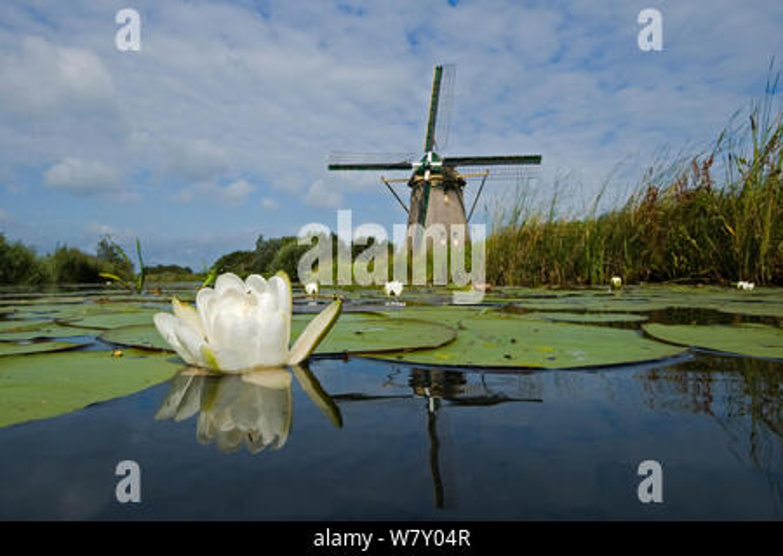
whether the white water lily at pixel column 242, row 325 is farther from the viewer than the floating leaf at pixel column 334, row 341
Nope
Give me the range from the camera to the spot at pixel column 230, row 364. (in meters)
Roughly 0.293 m
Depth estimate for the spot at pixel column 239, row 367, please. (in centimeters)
Roughly 29.7 cm
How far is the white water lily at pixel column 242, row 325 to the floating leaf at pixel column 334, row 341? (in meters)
Roughly 0.119 m
